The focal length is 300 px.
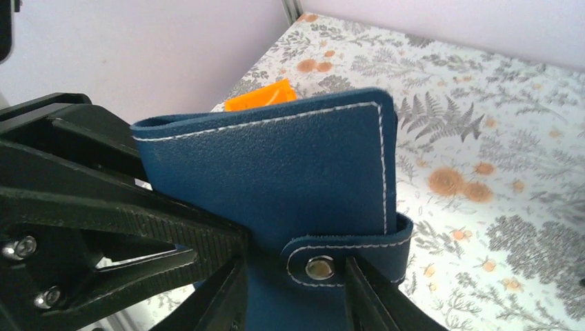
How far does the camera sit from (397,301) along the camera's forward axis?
0.207 feet

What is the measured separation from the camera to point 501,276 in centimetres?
35.0

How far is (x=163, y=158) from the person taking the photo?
82 mm

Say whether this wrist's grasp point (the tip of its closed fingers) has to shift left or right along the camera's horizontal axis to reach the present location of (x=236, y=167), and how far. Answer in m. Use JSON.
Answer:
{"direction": "left", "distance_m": 0.017}

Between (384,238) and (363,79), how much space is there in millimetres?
522

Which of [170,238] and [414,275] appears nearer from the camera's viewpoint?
[170,238]

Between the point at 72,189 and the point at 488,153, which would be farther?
the point at 488,153

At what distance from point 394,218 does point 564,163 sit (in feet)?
1.47

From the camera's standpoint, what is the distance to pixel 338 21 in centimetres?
66.8

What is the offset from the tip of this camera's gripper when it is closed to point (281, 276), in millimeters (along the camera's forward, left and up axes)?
(1, 6, -1)

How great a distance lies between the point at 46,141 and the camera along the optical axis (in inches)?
3.88

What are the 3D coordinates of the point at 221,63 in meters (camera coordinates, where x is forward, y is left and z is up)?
(0.658, 0.160, 0.233)

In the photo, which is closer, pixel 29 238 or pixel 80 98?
pixel 29 238

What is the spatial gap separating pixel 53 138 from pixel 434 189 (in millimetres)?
432

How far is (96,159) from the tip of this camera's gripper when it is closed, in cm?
7.9

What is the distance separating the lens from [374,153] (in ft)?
0.25

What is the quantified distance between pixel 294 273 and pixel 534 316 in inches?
14.86

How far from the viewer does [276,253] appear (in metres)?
0.09

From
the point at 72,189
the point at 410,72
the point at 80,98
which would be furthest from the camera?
the point at 410,72

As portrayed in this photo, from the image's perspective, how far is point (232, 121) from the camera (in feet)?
0.24

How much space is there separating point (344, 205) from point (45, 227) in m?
0.09

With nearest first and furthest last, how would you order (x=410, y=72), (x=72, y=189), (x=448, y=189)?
(x=72, y=189) → (x=448, y=189) → (x=410, y=72)

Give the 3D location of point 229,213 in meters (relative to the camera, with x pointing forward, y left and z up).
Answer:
(0.089, 0.019, -0.014)

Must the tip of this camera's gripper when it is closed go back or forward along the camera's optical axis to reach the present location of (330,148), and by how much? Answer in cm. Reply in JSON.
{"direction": "back", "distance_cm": 2.0}

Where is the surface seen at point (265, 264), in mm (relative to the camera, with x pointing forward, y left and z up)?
(96, 9, -31)

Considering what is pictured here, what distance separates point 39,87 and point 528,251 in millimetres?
703

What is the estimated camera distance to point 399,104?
0.51 meters
